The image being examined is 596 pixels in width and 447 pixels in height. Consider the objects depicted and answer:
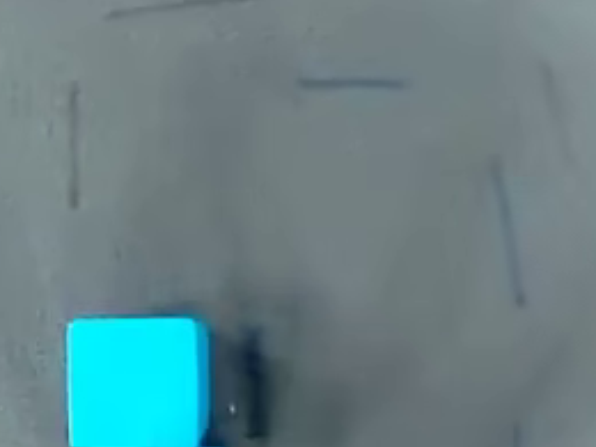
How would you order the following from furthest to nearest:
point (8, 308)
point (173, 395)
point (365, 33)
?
1. point (365, 33)
2. point (8, 308)
3. point (173, 395)

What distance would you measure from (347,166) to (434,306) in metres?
0.046

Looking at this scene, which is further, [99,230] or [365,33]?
[365,33]

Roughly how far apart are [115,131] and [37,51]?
0.152ft

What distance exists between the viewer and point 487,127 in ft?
0.483

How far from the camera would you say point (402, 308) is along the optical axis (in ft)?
0.435

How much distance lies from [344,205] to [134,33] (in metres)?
0.087

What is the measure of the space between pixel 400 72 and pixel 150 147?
81mm

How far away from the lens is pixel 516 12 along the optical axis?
160 mm

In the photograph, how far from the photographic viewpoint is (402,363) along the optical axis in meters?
0.130

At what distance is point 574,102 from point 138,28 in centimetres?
15.2

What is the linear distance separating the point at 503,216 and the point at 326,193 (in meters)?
0.056

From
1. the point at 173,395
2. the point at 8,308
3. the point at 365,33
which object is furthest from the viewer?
the point at 365,33

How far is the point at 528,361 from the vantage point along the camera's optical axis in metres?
0.133

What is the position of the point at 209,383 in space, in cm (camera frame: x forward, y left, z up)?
(12.3, 2.3, -4.3)

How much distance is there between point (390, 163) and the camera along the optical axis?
14.1 cm

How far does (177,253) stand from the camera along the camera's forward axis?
0.131 m

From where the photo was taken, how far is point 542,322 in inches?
5.35

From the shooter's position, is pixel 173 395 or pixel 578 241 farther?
pixel 578 241

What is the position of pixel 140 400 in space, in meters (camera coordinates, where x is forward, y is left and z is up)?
(0.094, 0.033, -0.037)

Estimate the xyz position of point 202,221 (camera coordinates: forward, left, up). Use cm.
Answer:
(13.3, 2.6, 0.1)

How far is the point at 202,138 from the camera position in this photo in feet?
0.455
